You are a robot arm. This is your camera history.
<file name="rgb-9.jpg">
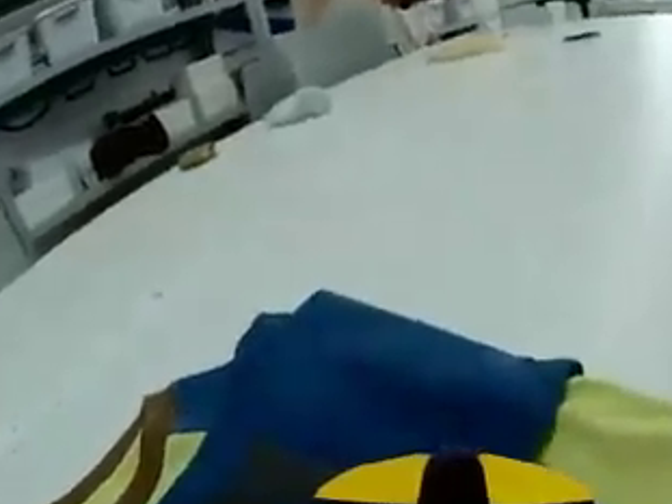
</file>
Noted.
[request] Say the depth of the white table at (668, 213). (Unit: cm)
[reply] roughly 21.3 cm
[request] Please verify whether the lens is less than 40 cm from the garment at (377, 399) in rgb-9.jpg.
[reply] yes
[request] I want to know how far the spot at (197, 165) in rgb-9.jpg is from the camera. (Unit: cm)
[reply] roughly 84.5 cm
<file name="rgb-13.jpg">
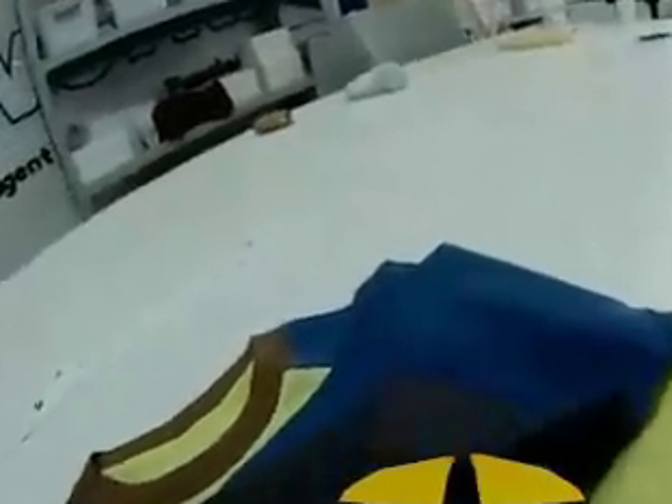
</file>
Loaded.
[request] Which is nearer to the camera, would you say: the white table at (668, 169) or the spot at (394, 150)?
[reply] the white table at (668, 169)
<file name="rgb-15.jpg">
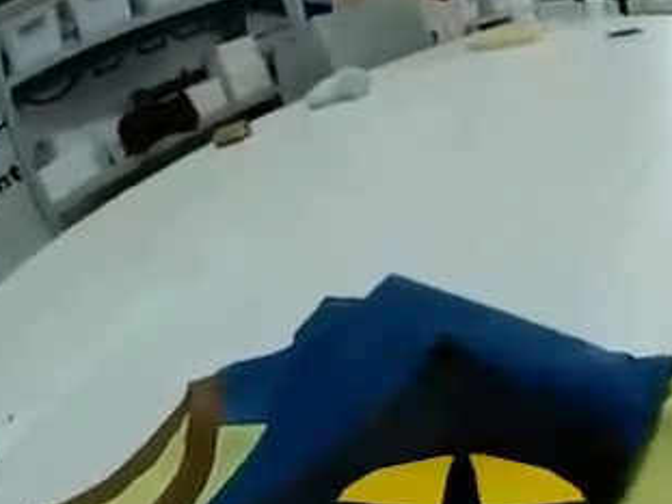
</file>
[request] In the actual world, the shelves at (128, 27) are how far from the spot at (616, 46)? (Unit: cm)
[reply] roughly 178.5 cm
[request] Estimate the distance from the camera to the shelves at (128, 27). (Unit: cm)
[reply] roughly 162.2 cm
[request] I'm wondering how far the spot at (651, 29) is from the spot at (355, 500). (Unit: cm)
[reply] roughly 124.2 cm
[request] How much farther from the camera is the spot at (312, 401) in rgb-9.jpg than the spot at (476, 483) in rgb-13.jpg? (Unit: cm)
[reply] 9.7 cm
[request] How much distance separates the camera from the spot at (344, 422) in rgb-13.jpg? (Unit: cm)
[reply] roughly 17.4 cm
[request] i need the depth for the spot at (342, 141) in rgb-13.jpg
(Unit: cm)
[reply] roughly 61.3 cm
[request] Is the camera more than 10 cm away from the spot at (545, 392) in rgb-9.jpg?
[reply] yes
